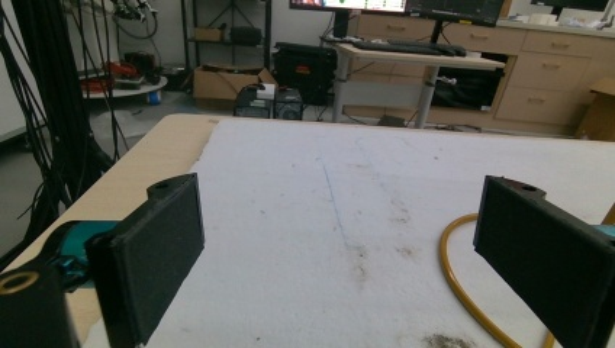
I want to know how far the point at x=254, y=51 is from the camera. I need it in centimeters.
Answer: 301.3
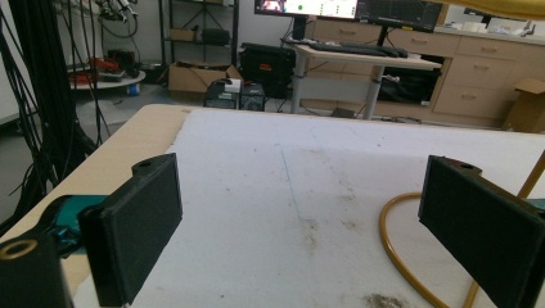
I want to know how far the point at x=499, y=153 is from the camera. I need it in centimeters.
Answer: 45.2
